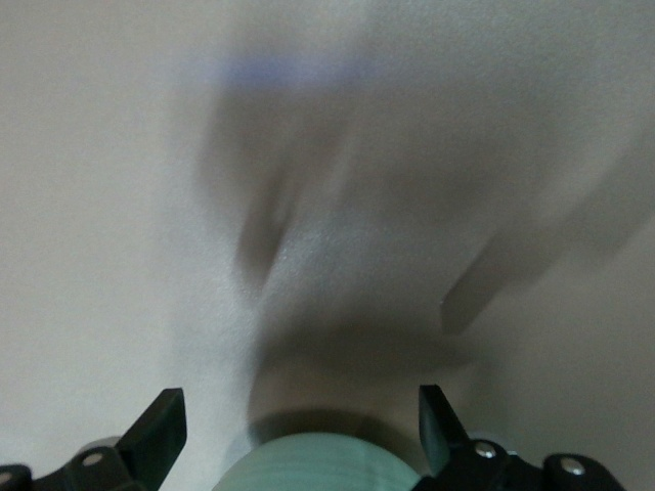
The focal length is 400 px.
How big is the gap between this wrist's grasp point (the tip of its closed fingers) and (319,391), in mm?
37

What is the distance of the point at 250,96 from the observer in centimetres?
13.2

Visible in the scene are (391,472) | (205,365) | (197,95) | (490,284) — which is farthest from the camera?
(205,365)

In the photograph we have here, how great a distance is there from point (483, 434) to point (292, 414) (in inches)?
3.85

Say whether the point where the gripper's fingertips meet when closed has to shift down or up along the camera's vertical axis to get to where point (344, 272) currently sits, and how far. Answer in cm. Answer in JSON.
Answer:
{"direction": "up", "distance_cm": 4.9}

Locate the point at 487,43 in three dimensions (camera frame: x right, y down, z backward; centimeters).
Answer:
(4.6, -6.0, -11.5)

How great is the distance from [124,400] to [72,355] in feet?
0.13

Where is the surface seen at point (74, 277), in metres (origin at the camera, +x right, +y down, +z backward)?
(-0.120, 0.014, -0.184)

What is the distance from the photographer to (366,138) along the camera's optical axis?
5.27 inches

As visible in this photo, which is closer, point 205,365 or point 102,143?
point 102,143

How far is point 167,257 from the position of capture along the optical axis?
17.0cm

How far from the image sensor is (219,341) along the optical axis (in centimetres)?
19.1

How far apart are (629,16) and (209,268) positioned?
16.5 centimetres

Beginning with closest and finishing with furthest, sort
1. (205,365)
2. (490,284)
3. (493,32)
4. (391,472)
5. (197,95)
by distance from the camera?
(493,32) < (197,95) < (490,284) < (391,472) < (205,365)

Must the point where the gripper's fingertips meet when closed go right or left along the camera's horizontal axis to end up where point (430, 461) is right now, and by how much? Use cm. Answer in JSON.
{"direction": "right", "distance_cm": 4.5}

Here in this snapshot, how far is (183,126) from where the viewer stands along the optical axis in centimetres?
14.1

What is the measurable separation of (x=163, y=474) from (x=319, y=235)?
97 mm

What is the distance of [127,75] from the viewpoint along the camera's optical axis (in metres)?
0.13

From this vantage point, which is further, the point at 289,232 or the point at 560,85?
the point at 289,232

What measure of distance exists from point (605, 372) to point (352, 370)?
0.11m

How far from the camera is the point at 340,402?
7.88 inches

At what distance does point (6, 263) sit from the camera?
18.5cm

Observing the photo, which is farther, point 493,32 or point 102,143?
point 102,143

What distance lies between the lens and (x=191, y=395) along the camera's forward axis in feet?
0.70

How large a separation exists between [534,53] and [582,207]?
55mm

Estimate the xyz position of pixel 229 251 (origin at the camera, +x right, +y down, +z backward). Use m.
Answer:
(-0.042, 0.002, -0.164)

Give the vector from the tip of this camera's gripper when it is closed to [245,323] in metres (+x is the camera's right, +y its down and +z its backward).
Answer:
(-0.028, -0.024, -0.019)
